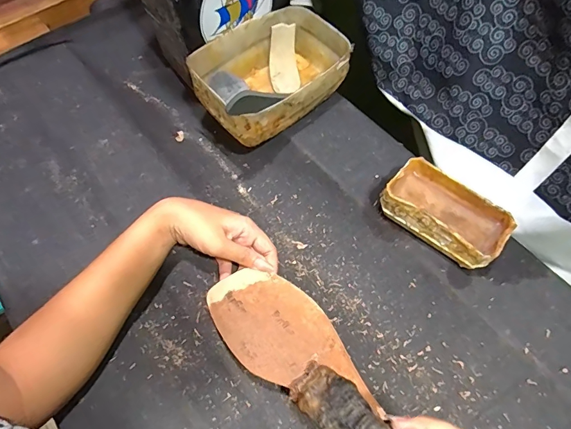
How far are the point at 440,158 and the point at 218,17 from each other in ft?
1.129

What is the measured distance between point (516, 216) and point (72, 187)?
0.570m

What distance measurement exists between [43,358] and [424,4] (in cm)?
57.4

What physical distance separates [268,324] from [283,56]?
35.8cm

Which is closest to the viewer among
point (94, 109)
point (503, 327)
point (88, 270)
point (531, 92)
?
point (88, 270)

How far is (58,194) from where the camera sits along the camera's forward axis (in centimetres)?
45.4

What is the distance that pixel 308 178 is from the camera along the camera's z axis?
0.473m

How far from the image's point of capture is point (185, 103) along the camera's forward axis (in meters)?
0.557

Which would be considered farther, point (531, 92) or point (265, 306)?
point (531, 92)

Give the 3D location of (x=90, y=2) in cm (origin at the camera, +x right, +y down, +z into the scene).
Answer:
(-30.5, -33.2, 61.5)

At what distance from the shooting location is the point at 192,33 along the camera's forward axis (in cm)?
44.7

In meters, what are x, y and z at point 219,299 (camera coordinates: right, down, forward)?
(-0.062, 0.081, 0.362)

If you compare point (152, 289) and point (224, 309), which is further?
point (152, 289)

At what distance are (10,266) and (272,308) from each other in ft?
0.934

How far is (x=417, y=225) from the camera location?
1.312 feet

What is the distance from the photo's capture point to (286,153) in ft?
1.607

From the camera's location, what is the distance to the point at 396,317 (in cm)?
40.8

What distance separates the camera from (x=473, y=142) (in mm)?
518

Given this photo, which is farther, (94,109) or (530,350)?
(94,109)

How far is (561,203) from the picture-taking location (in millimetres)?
473

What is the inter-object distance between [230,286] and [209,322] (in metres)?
0.044

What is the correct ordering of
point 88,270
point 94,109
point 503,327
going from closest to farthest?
point 88,270, point 503,327, point 94,109

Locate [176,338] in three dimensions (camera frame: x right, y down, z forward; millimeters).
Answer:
(-107, 122, 374)
